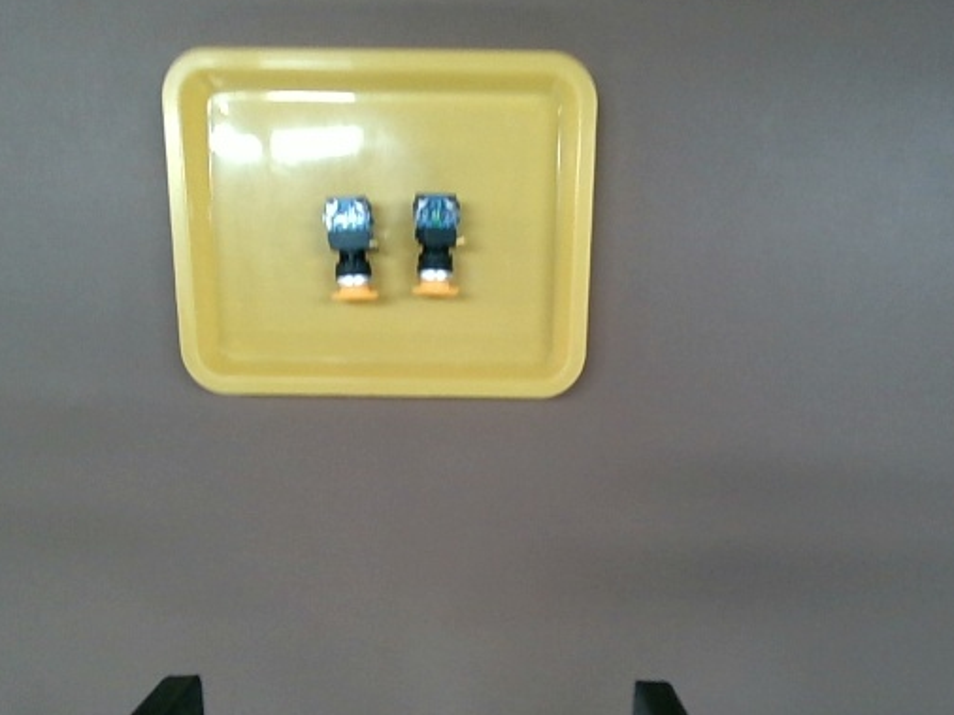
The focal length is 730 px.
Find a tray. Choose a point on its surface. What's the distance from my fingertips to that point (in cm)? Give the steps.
Where the fingertips would meet: pixel (426, 696), depth ≈ 16.4 cm
Tray: pixel (489, 336), depth ≈ 62.3 cm
Ahead = object depth - fingertip depth = 62.3 - 16.4 = 45.9 cm
Right of the fingertips ≈ 2.4 cm
Down from the fingertips ≈ -14.0 cm
Distance = √(ahead² + right² + down²) = √(45.9² + 2.4² + (-14.0)²) = 48.0 cm
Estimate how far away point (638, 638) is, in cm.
67.8
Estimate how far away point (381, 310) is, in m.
0.619
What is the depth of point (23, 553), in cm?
66.8
